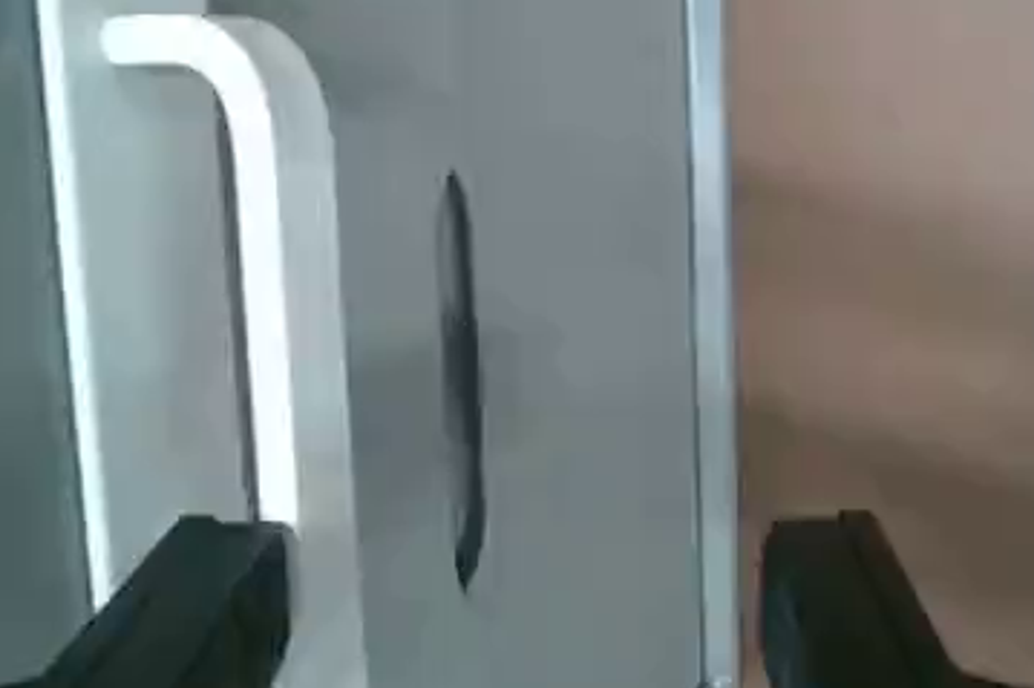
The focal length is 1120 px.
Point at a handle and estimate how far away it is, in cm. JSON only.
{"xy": [462, 369], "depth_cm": 26.1}
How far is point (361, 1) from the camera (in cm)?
21.9
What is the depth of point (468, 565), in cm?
26.4
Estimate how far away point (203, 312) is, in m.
0.173
